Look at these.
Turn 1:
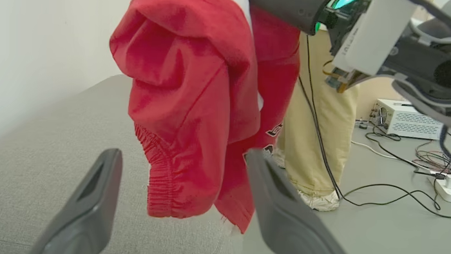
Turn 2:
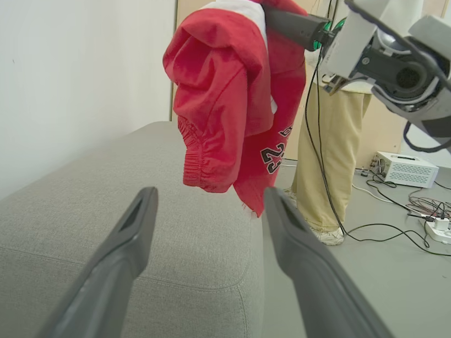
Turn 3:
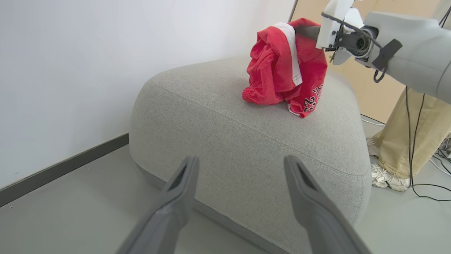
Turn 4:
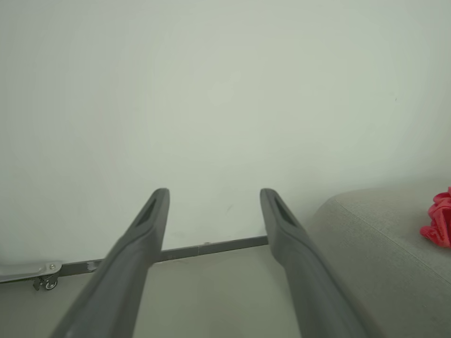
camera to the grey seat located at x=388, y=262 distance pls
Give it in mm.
495 millimetres
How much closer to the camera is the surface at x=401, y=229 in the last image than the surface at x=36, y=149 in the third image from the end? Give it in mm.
291 millimetres
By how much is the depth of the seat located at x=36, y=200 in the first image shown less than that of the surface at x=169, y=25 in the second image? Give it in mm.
1170 millimetres
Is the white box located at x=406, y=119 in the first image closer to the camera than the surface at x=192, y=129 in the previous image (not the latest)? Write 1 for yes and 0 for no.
0
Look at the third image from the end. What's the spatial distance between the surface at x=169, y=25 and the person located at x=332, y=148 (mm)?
1247 millimetres
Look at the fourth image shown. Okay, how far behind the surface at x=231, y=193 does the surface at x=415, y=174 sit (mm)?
252 millimetres
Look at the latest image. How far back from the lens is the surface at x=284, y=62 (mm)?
683 millimetres
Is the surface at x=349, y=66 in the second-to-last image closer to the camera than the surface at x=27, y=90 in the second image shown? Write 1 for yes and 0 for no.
0
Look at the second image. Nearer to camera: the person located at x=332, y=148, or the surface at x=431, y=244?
the person located at x=332, y=148
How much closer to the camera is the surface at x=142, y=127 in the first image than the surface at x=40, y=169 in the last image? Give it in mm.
380 millimetres
